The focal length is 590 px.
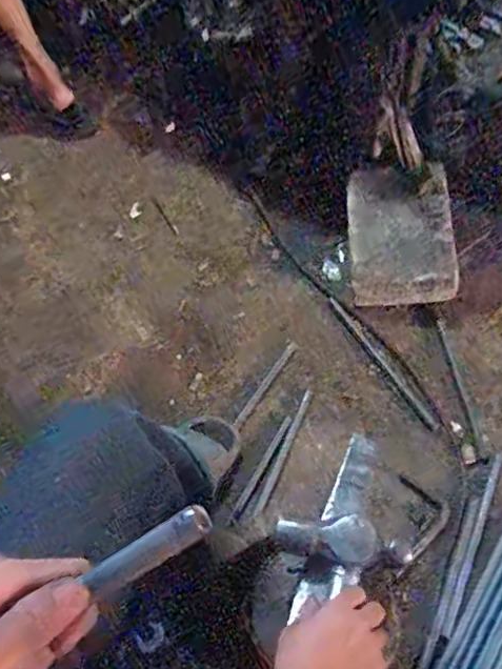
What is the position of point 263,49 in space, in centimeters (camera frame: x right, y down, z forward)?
(2.8, -57.9, 139.3)

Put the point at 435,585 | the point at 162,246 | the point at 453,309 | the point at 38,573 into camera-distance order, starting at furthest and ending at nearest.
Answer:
the point at 162,246 → the point at 453,309 → the point at 435,585 → the point at 38,573

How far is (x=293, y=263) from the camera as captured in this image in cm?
128.7

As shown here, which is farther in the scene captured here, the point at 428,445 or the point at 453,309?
the point at 453,309

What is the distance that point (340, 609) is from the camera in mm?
471

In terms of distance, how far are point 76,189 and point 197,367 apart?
0.551 meters

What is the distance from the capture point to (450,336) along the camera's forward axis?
1170 mm

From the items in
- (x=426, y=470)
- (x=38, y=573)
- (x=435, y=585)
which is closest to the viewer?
(x=38, y=573)

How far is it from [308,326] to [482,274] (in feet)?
1.244

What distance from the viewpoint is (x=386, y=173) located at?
1.277 metres

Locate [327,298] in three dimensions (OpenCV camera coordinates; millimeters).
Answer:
(156, -64, 1222)

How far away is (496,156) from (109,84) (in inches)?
33.54

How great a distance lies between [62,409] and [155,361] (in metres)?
0.305

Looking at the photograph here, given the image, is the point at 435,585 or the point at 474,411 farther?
the point at 474,411

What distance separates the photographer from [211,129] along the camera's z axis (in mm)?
1450

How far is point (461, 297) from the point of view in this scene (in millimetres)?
1213

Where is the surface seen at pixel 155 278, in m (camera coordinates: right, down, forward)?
(-0.203, -0.108, 1.301)

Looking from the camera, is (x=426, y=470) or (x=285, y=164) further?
(x=285, y=164)

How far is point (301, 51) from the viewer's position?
1.384m

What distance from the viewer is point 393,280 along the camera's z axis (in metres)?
1.173

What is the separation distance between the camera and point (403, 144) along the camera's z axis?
1.281 m

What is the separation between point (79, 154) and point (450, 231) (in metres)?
0.851

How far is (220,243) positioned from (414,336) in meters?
0.462
